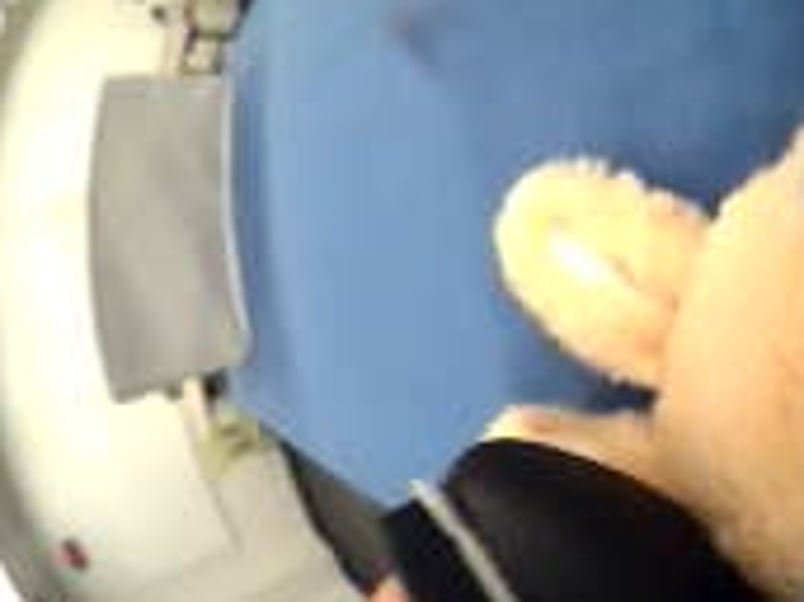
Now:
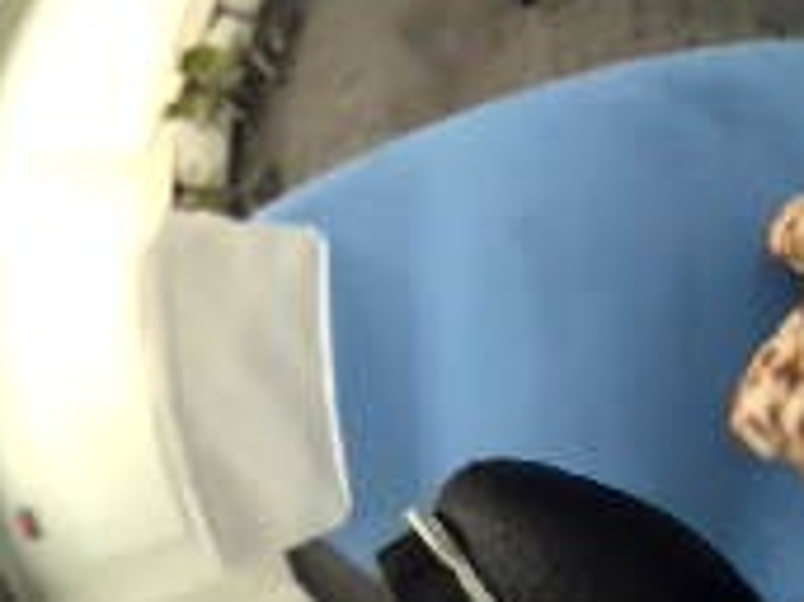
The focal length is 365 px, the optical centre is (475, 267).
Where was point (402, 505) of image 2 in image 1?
[276, 302]
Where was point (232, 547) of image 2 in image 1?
[112, 366]
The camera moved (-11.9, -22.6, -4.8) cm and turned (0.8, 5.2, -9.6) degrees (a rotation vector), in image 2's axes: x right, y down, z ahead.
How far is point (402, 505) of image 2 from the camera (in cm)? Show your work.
Match in image 1: (276, 302)
Lens distortion: too large to triangulate
Depth by eye ≈ 30.6 cm
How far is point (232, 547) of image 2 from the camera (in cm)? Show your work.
Match in image 1: (112, 366)
Lens distortion: too large to triangulate
Depth by eye ≈ 23.9 cm
